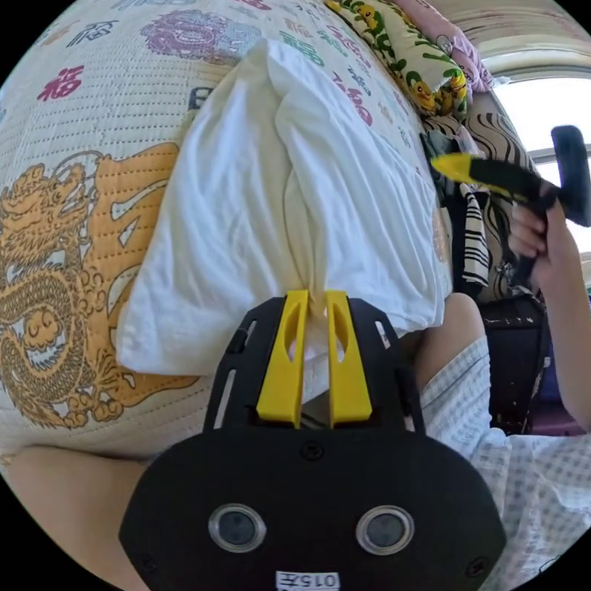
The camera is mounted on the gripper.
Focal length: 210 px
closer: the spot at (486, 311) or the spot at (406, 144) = the spot at (406, 144)
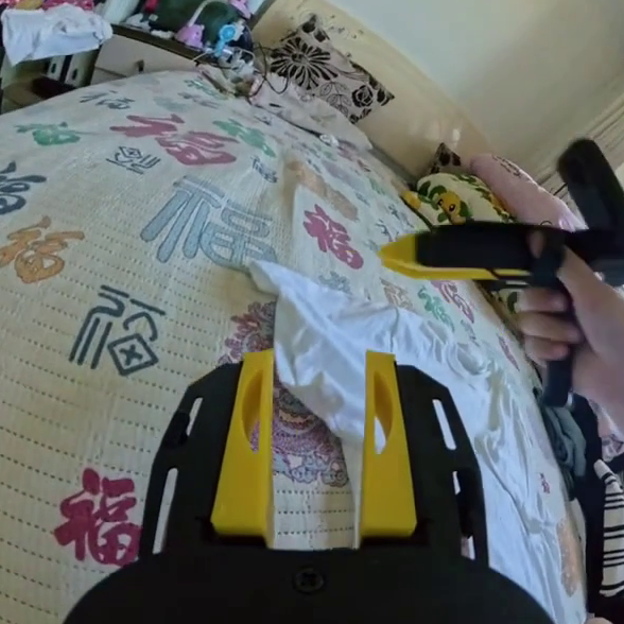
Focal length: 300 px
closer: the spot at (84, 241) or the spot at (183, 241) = the spot at (84, 241)
